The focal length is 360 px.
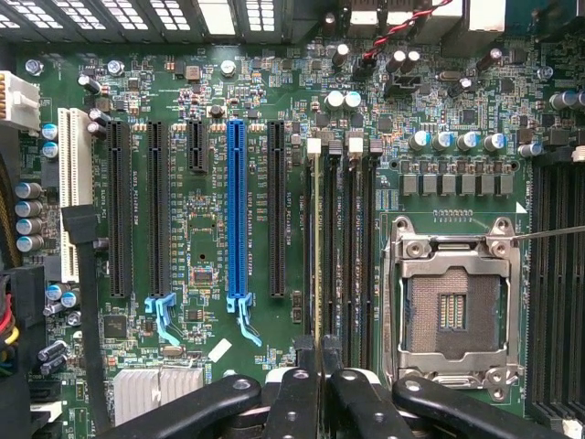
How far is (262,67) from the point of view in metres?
0.189

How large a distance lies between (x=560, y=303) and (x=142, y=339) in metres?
0.230

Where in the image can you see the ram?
(316, 256)

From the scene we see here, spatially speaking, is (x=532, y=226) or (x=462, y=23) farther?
(x=532, y=226)

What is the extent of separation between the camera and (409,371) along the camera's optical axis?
193mm

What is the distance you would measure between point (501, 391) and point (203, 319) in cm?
17.0

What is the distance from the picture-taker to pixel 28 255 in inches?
7.42

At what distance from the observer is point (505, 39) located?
0.193 metres

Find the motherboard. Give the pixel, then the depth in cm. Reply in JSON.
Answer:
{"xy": [210, 184], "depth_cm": 19.1}

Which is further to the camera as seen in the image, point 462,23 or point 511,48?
point 511,48

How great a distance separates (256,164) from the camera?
19.1 cm

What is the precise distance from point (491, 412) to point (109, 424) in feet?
0.621

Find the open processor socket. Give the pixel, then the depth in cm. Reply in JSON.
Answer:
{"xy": [454, 306], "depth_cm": 19.5}

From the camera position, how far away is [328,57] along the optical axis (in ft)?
0.624

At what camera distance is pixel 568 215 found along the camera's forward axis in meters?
0.196

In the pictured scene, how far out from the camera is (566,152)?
17.7cm

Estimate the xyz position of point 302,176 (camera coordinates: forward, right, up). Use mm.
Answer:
(192, 6, 25)

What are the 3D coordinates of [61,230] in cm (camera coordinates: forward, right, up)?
(17.3, -11.2, -0.3)
